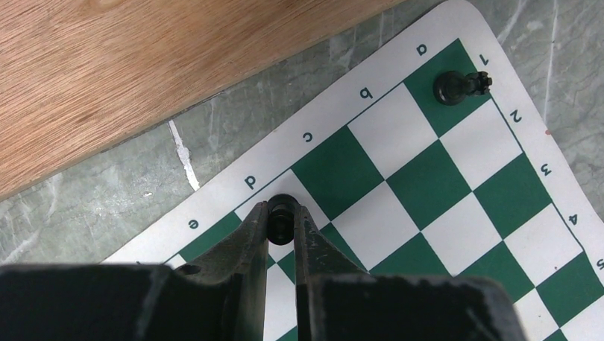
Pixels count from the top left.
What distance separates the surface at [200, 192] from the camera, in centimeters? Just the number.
16.4
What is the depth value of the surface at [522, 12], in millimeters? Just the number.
172
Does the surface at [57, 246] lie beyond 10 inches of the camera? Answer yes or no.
No.
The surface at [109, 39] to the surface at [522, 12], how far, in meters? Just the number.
0.207
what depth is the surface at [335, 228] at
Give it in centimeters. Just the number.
17.5
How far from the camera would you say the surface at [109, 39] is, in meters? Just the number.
0.140
